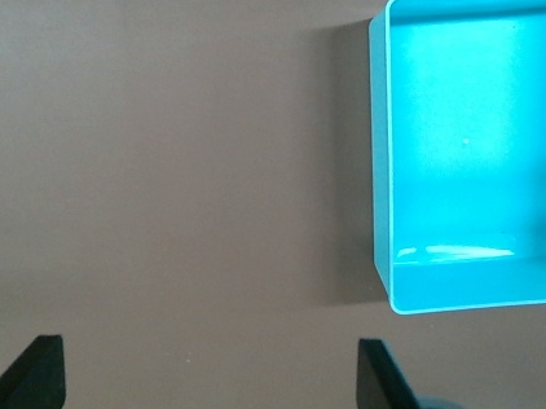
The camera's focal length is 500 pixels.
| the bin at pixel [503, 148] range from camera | 23.9 inches |
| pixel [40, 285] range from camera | 24.2 inches |
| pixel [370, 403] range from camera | 5.4 inches |
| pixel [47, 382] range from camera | 5.5 inches |
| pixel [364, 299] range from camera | 25.4 inches |
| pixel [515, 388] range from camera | 27.2 inches |
